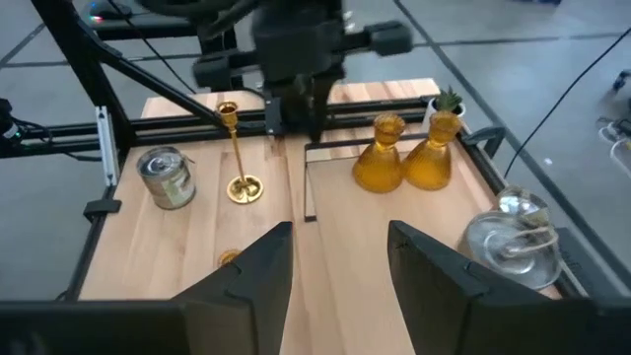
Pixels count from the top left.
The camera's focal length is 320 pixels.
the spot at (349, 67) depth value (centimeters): 262.3
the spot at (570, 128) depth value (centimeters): 208.8
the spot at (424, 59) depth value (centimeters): 270.3
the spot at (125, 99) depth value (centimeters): 201.7
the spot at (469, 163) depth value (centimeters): 66.9
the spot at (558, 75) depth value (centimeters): 253.3
